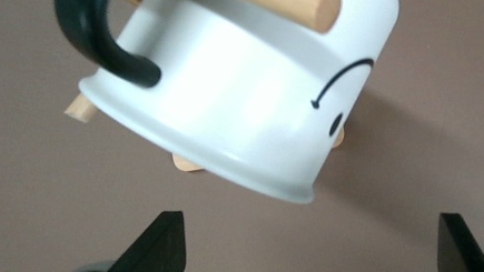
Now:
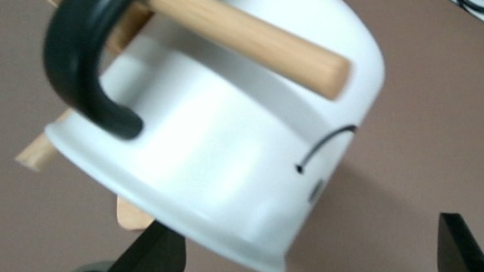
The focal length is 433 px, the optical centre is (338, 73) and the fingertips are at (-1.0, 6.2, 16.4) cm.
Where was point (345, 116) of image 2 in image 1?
[359, 49]
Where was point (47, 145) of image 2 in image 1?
[89, 100]
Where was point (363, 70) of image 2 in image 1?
[375, 1]
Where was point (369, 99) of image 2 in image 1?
[387, 31]
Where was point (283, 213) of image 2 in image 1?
[306, 147]
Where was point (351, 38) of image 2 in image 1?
out of view
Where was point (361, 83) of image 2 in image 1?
[373, 16]
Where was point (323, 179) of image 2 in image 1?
[343, 113]
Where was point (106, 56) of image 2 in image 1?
[121, 9]
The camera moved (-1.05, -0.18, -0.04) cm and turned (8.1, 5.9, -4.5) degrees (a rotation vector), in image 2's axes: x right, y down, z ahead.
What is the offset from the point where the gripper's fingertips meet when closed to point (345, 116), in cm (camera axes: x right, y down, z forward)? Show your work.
In image 1: (359, 49)
Lens distortion: small
Corrected for the turn = (359, 49) rotated by (-8.1, -5.9, 4.5) degrees = (314, 110)
Parallax in x = 314 - 345 = -31 px
Pixels from centre = 314 - 338 = -24 px
Depth = (focal length * move right - pixels from centre * move ahead) / parallax = (433 * (-1.05) - (-24) * (-0.04)) / (-31) = (-454.65 - 0.96) / (-31) = -455.61 / (-31) = 14.7 cm
Right of the camera = (x - centre x) * depth / focal length = (345 - 338) * 14.7 / 433 = 0.2 cm
Down from the camera = (y - centre y) * depth / focal length = (116 - 73) * 14.7 / 433 = 1.5 cm
Offset = (right, down, depth) - fingertips = (0.2, 1.5, 14.7) - (-1.0, 6.2, 16.4) = (1.2, -4.7, -1.7) cm
If I closed now, would that point be between the fingertips? no
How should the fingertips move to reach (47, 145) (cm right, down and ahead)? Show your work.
In image 1: (89, 100)
Lens distortion: small
Corrected for the turn = (89, 100) rotated by (-8.1, -5.9, 4.5) degrees = (17, 143)
Parallax in x = 17 - 47 = -30 px
Pixels from centre = 17 - 338 = -321 px
Depth = (focal length * move right - pixels from centre * move ahead) / parallax = (433 * (-1.05) - (-321) * (-0.04)) / (-30) = (-454.65 - 12.84) / (-30) = -467.49 / (-30) = 15.6 cm
Right of the camera = (x - centre x) * depth / focal length = (47 - 338) * 15.6 / 433 = -10.5 cm
Down from the camera = (y - centre y) * depth / focal length = (145 - 73) * 15.6 / 433 = 2.6 cm
Offset = (right, down, depth) - fingertips = (-10.5, 2.6, 15.6) - (-1.0, 6.2, 16.4) = (-9.5, -3.6, -0.8) cm
If I closed now, would that point be between the fingertips? no
